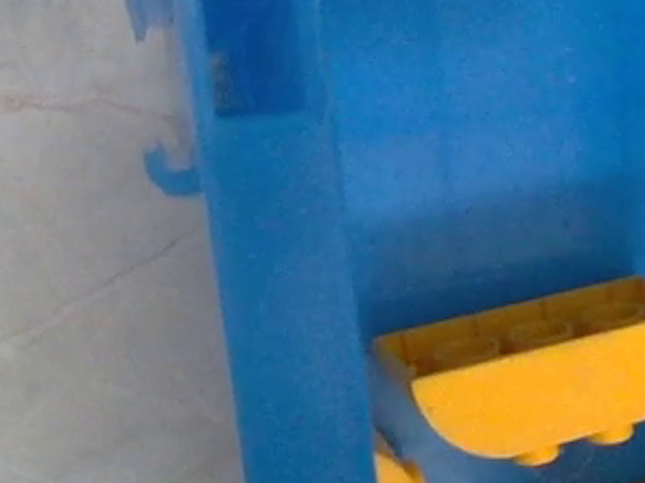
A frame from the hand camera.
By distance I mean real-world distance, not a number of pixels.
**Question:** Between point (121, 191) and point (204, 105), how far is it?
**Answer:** 0.111 meters.

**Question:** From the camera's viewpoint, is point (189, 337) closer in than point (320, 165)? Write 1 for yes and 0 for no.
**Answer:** 0

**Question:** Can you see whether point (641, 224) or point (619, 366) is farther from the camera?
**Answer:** Point (641, 224).

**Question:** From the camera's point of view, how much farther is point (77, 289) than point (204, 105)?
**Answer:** 0.108 meters.

